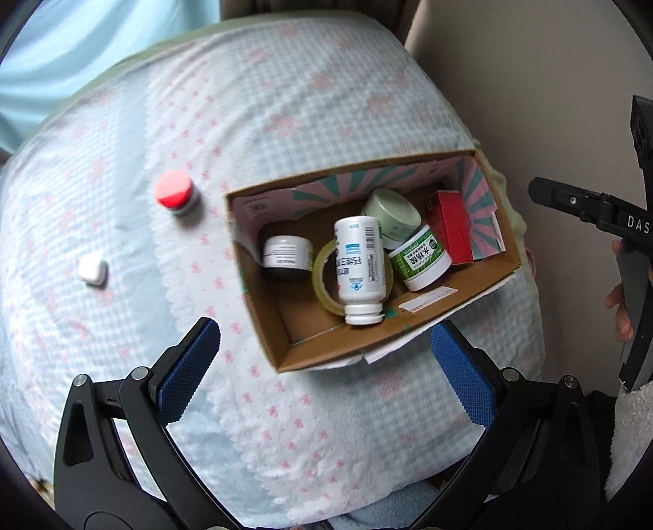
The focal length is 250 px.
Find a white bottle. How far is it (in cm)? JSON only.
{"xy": [359, 249], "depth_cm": 24.3}
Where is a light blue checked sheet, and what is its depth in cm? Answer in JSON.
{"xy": [239, 105], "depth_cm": 34.6}
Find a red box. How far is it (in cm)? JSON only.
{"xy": [447, 219], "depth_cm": 29.6}
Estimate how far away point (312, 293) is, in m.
0.30
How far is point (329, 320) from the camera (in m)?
0.30
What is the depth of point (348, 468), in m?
0.26
